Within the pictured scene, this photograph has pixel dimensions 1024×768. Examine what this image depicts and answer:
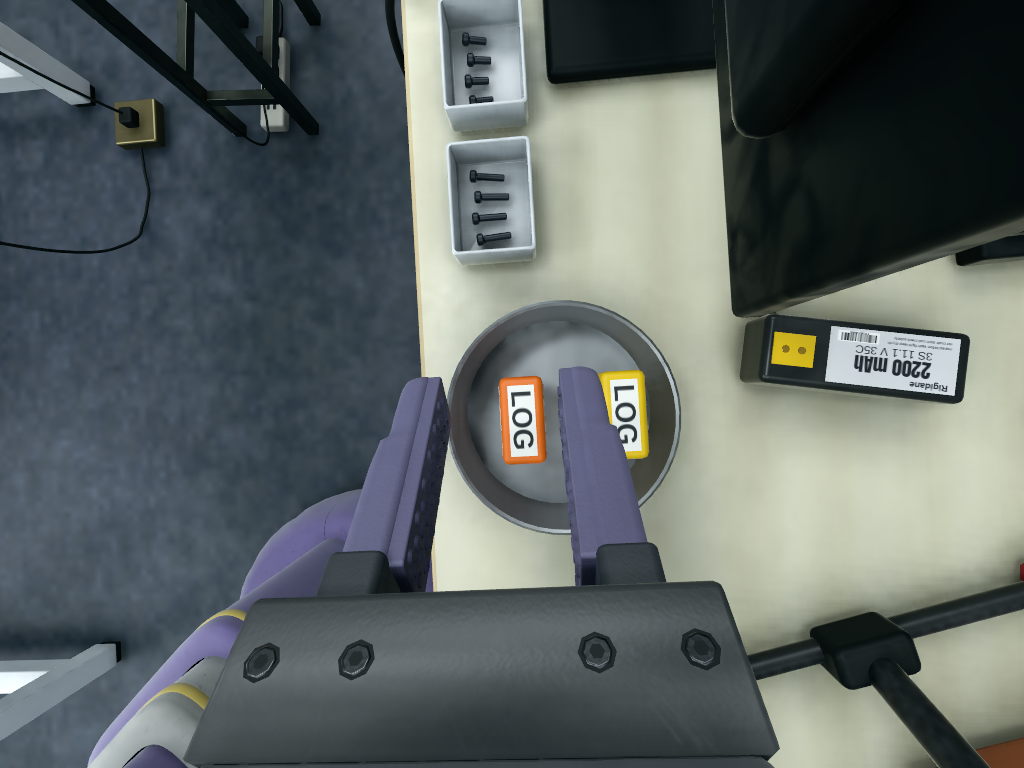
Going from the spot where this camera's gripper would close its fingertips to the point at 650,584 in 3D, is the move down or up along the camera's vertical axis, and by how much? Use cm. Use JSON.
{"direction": "down", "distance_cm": 2.5}

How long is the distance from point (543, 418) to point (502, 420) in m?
0.019

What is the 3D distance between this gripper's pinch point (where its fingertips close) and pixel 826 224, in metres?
0.107

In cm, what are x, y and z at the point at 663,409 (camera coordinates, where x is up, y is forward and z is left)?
(-1.3, 23.7, -7.7)

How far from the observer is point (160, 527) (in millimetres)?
1073

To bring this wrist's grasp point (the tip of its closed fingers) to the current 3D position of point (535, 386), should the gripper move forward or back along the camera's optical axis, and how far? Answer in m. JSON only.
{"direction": "forward", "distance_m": 0.080}

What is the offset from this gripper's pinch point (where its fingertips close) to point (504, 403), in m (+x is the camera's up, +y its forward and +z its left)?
(-0.006, 0.081, 0.001)

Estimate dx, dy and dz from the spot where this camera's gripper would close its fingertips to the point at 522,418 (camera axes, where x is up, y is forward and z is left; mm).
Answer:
(-13, 80, -7)

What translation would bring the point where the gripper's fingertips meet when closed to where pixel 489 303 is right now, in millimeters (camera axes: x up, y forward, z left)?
(51, 146, 11)

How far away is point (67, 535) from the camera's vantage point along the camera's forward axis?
108.7 cm

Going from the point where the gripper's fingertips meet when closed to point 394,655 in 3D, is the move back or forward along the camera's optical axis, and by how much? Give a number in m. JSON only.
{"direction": "back", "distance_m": 0.069}

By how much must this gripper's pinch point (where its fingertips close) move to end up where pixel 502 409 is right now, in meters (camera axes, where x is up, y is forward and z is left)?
(-0.009, 0.081, 0.002)

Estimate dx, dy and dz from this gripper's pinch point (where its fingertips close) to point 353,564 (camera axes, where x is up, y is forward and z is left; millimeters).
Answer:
(-28, -50, 25)

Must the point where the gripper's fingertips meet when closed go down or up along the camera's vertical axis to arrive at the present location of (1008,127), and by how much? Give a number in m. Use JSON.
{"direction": "up", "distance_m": 0.049}

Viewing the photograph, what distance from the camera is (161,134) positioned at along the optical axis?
3.500 ft

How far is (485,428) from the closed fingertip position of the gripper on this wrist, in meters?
0.144

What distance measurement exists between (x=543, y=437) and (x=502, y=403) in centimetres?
2.4

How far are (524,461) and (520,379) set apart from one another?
0.122 ft

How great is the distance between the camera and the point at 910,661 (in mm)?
229

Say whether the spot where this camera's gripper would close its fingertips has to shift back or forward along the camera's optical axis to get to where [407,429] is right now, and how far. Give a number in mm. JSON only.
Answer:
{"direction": "back", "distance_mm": 21}
